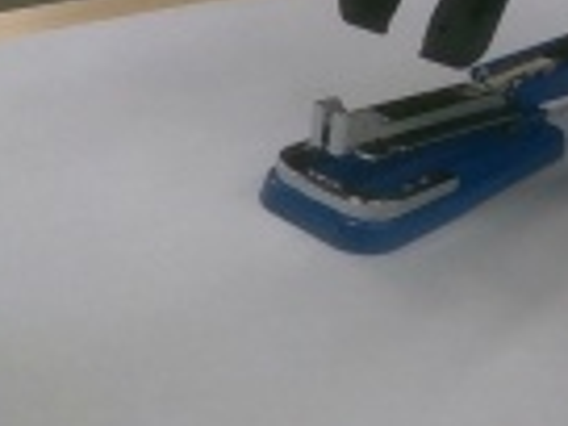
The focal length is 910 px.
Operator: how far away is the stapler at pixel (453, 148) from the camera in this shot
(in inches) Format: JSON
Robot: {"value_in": 13}
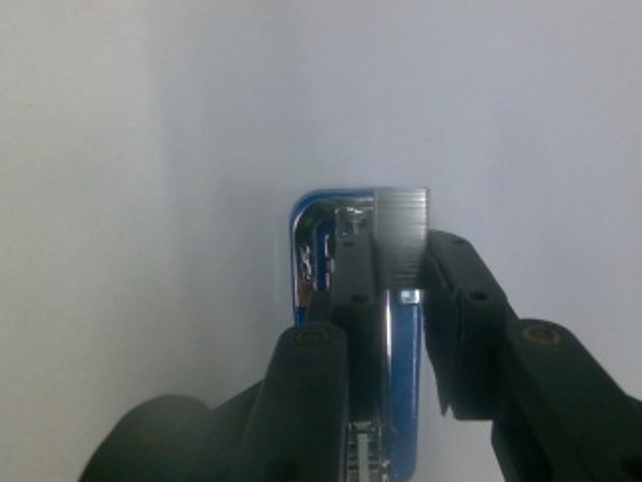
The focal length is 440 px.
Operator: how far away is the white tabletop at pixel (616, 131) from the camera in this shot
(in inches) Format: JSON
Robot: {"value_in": 7}
